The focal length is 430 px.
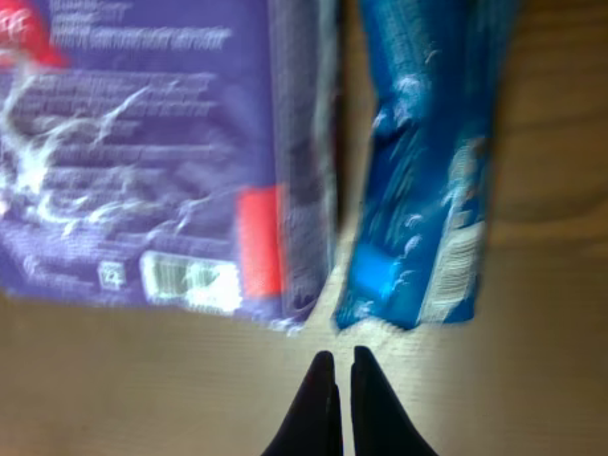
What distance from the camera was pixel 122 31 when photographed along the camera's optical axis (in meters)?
0.114

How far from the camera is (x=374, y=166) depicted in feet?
0.471

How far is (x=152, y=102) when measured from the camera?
12.0 cm

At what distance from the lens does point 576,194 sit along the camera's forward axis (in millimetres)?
155

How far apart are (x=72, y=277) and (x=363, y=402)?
0.127 m

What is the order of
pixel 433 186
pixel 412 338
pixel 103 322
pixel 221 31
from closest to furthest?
pixel 221 31 < pixel 433 186 < pixel 412 338 < pixel 103 322

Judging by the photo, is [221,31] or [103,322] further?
[103,322]

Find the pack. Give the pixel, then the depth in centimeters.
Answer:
(111, 149), 12.9 centimeters

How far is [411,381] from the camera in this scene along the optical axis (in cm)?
21.6

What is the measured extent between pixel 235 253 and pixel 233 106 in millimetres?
44

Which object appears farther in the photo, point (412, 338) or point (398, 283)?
point (412, 338)

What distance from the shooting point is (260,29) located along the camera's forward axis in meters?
0.109

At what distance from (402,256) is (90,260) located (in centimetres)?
10.6

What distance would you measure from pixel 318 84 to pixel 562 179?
99 mm

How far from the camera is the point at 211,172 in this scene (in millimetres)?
125

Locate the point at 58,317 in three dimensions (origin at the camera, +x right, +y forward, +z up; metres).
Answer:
(-0.141, 0.258, -0.052)

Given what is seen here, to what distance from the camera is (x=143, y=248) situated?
0.142 m

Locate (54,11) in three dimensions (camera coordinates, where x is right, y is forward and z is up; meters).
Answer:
(-0.065, 0.116, 0.057)
